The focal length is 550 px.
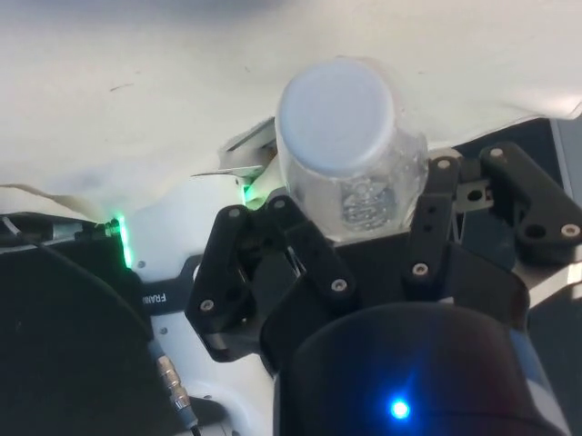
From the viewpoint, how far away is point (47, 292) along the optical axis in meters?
0.830

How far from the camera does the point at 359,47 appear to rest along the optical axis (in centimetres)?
34.8

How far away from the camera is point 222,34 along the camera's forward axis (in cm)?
29.1

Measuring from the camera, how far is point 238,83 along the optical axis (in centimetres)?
37.2

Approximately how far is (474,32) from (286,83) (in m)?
0.127

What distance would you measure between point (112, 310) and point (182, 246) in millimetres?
299

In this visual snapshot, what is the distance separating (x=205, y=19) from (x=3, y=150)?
24.6 centimetres

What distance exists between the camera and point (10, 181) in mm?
542

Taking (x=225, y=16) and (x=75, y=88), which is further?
(x=75, y=88)

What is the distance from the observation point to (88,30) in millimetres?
259

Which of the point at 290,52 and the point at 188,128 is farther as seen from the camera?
the point at 188,128

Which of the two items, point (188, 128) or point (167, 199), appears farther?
point (167, 199)

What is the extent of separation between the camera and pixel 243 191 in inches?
26.56

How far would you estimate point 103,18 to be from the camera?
0.250 meters

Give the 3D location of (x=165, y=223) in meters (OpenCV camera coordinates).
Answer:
(-0.135, -0.004, 0.591)

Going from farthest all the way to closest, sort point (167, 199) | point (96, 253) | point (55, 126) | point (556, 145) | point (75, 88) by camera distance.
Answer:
point (556, 145)
point (96, 253)
point (167, 199)
point (55, 126)
point (75, 88)

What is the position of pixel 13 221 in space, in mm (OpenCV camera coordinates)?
(-338, -8, 675)

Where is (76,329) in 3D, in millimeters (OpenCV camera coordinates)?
(-320, 151, 827)

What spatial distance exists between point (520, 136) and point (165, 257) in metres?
1.015

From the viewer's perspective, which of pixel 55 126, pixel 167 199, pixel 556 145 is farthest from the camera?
pixel 556 145

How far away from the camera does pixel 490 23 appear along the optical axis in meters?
0.349

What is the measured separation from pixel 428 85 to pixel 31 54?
0.319 m

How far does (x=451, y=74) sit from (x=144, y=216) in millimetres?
341
